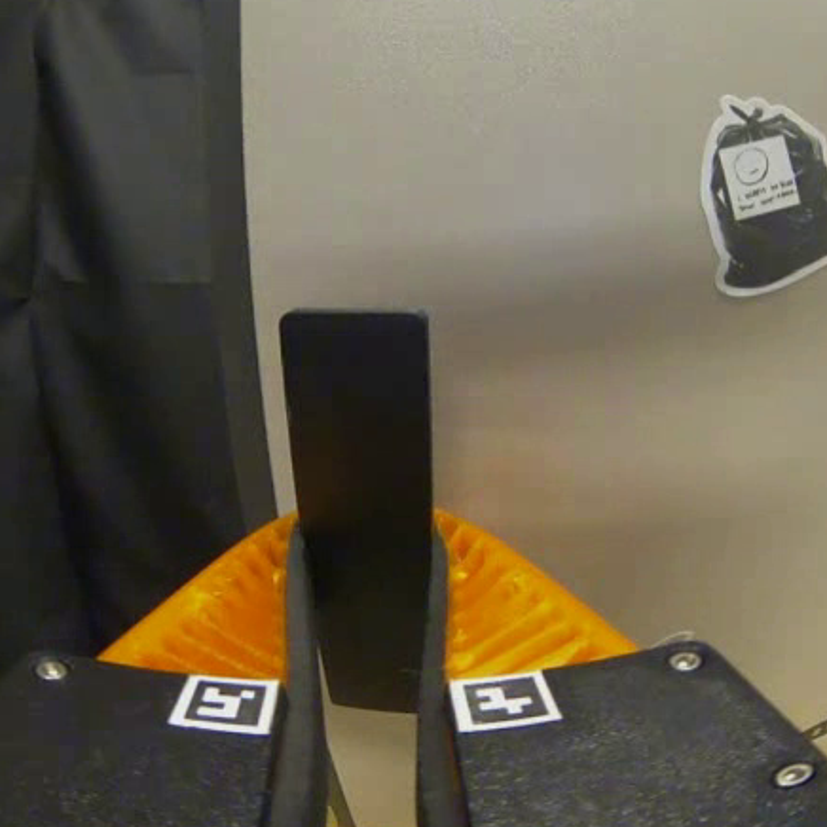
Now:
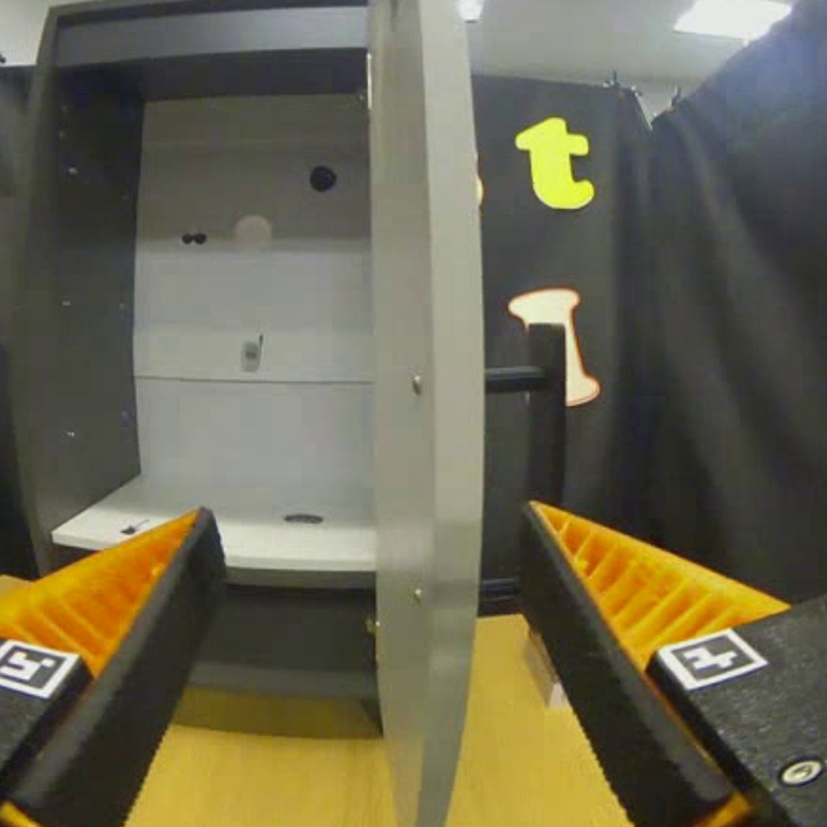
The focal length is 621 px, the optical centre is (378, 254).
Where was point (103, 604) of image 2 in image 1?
on the gripper
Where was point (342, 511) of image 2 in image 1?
hidden
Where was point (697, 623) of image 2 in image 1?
on the gripper
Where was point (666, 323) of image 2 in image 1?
out of view
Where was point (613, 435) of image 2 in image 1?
out of view
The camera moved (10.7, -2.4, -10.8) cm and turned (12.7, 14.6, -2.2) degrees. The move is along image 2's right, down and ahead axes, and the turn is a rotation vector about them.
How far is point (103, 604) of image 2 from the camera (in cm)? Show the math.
Match in image 1: it moves with the camera, so can't triangulate
Depth ≈ 9.4 cm
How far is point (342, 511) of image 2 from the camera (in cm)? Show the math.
Match in image 1: hidden, so can't triangulate
Depth ≈ 64.3 cm
